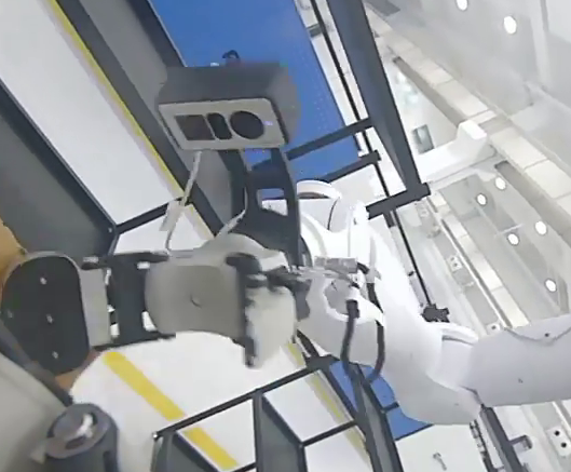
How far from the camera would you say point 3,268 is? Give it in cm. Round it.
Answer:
24 centimeters.
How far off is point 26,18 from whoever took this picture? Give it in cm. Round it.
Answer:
257 centimeters.
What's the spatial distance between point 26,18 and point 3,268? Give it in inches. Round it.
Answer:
107 inches.
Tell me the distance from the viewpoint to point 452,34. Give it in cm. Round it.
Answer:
643 centimeters.
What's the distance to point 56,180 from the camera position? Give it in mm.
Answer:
1201 millimeters.
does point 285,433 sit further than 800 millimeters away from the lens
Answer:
Yes.
